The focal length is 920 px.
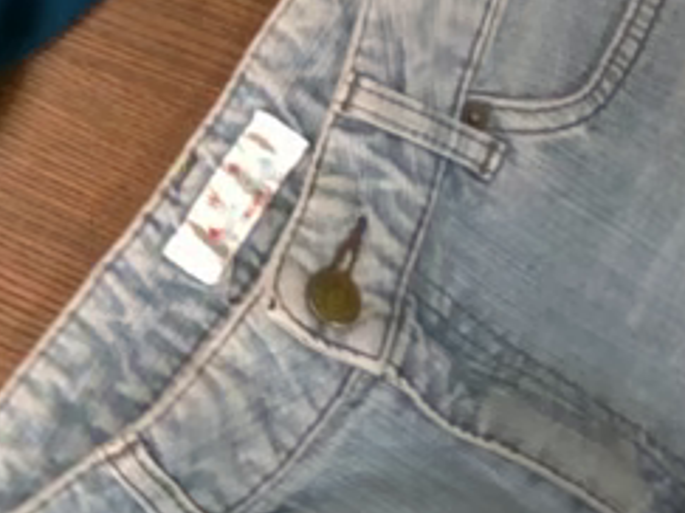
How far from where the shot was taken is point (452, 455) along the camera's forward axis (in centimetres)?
29.1

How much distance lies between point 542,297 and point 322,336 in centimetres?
7.2

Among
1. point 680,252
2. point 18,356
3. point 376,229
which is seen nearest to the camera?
point 18,356

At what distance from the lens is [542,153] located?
0.290m

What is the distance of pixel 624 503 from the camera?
1.005ft

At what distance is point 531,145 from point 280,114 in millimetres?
79

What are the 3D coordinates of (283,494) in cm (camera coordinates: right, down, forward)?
(-1.8, 7.2, 27.8)

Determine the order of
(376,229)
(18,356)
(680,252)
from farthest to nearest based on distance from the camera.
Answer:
(680,252) > (376,229) > (18,356)

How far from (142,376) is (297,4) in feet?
0.392

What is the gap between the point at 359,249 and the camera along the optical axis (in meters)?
0.279

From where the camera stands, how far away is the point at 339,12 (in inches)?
10.79

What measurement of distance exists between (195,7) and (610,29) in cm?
13.1

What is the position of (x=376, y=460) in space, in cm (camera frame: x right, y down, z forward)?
(1.0, 6.2, 28.4)

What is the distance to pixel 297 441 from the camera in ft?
0.913

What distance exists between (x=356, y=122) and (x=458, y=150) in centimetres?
3.3

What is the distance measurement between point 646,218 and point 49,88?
18.9 cm

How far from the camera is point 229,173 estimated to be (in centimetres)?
26.9

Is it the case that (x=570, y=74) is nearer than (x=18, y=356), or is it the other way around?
(x=18, y=356)

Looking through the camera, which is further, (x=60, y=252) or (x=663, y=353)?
(x=663, y=353)

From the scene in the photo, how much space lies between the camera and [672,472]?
0.311 m

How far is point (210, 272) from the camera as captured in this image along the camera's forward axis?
269 millimetres

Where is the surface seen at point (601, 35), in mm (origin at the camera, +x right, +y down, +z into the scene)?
(81, -70, 294)

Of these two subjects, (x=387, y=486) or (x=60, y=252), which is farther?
(x=387, y=486)
